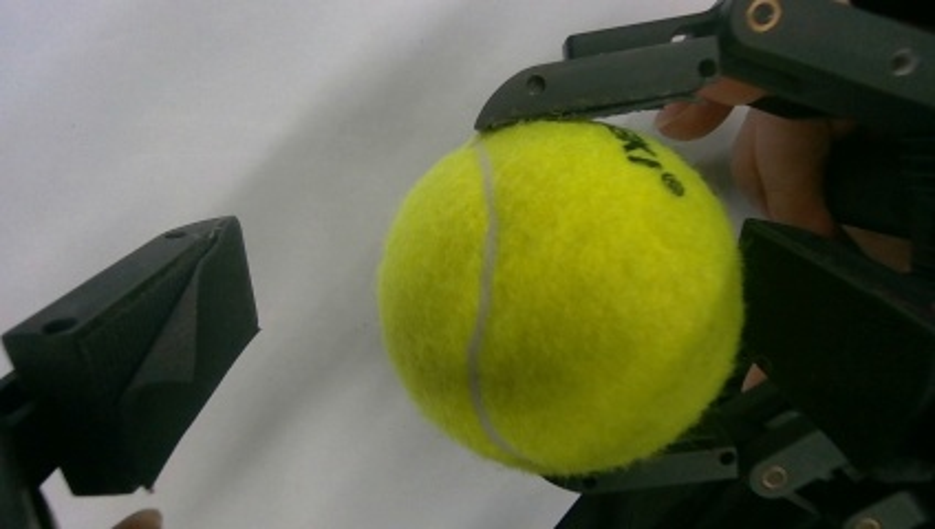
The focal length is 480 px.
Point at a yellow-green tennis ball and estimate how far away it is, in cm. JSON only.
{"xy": [583, 369], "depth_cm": 7.4}
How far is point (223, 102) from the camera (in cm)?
14.4
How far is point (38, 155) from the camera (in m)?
0.133
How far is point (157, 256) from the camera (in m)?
0.069
